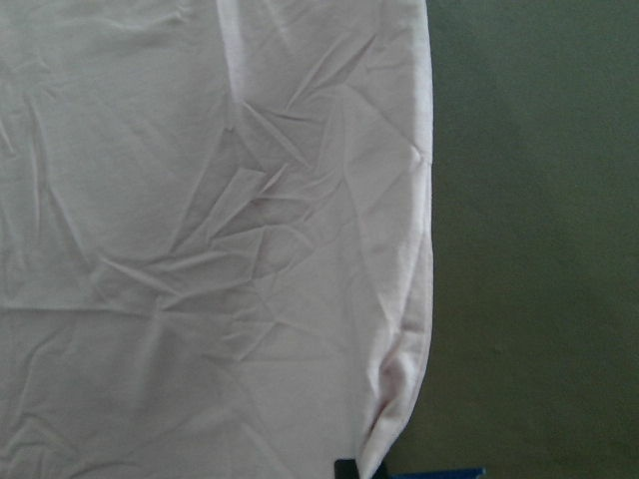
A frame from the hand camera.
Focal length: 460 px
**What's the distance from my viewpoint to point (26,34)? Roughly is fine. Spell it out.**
twenty-eight centimetres

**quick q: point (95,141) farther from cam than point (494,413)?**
yes

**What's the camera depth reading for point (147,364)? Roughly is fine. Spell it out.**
twenty-five centimetres

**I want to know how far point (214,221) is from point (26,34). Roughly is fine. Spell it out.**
seventeen centimetres

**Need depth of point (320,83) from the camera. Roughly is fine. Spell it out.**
twenty-five centimetres

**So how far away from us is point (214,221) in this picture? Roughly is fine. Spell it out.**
twenty-five centimetres

